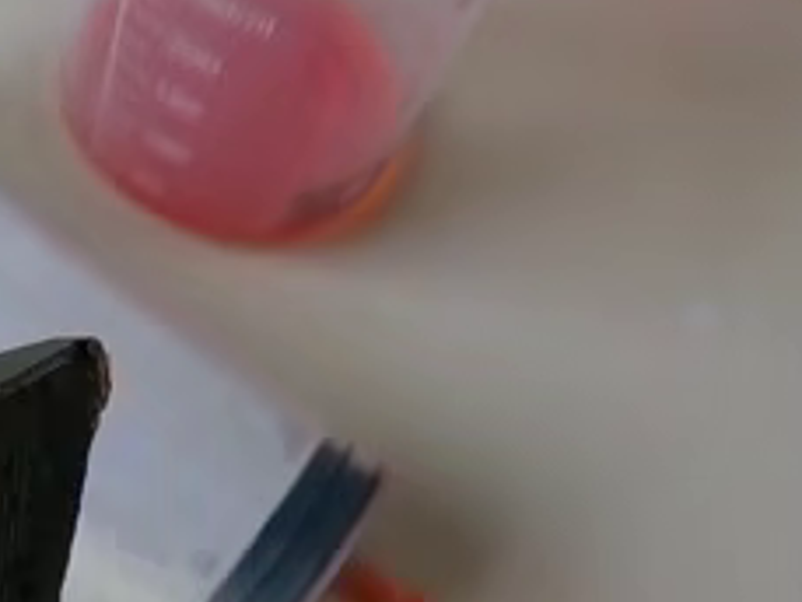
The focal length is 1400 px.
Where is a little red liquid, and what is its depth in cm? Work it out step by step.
Position in the image: (229, 92)
Edge pixels: (78, 37), (394, 163)
Size in the image = sqrt((394 - 78)**2 + (163 - 37)**2) = 340 px
Physical size ~ 5.8 cm
Distance = focal length * physical size / size in the image = 1400 * 5.8 / 340 = 23.9 cm
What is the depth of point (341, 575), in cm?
21.9
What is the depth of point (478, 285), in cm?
25.5
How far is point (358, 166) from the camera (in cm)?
24.4
